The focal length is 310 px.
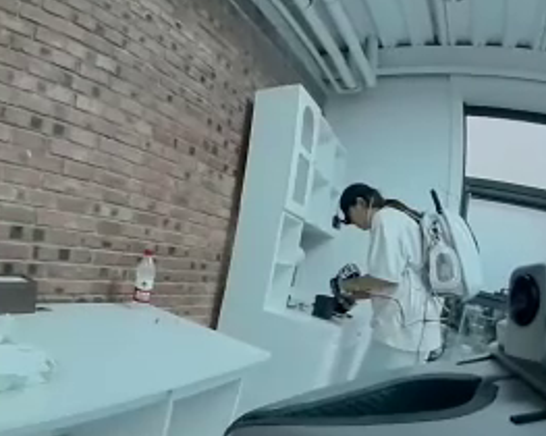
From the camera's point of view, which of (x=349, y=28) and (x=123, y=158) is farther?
(x=349, y=28)

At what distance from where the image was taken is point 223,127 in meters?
1.607

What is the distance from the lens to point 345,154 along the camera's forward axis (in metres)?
2.505

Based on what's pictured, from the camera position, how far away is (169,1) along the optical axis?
1.252 meters

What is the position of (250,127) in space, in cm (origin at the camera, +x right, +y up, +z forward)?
(-11.1, 50.6, 182.7)

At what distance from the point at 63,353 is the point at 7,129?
67.6 cm

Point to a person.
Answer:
(387, 270)

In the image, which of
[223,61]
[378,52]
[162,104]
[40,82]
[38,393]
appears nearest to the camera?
[38,393]

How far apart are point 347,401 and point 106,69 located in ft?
3.998

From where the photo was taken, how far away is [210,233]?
1.562 m

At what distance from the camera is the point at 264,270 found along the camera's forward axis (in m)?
1.553

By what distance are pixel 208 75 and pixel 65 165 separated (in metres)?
0.879

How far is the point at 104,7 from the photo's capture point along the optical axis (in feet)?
3.179

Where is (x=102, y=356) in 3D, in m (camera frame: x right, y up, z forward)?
(-0.342, -0.288, 0.544)

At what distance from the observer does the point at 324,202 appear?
213.2 centimetres

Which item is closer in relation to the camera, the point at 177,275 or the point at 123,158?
the point at 123,158

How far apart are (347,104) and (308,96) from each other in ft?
3.741

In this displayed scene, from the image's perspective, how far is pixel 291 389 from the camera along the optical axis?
1.418 m
